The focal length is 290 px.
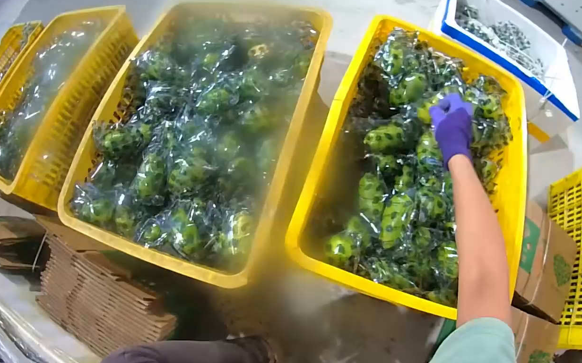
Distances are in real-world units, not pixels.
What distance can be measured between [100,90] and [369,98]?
0.71 m

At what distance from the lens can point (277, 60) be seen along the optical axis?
2.025 feet

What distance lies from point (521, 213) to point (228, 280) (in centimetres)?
53.3

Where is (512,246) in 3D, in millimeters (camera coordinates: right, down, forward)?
(407, 111, 412)

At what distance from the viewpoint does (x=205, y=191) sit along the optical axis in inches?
19.95

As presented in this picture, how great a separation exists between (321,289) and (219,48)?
59.3 cm

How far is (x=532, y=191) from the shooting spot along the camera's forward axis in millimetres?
1082

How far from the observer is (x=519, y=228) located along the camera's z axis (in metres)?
0.41

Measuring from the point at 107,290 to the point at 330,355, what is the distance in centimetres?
52.2

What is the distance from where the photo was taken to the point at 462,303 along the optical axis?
262 mm

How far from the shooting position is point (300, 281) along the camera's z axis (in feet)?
2.12

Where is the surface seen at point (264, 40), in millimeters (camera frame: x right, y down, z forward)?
(-65, -335, 629)

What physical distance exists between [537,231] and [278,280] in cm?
67.5

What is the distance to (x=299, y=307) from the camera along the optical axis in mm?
626

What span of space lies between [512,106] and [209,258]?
0.76m

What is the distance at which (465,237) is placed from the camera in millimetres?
314

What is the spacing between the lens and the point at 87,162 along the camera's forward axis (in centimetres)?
46.9

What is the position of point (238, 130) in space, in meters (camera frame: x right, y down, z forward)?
(-0.096, -0.094, 0.522)
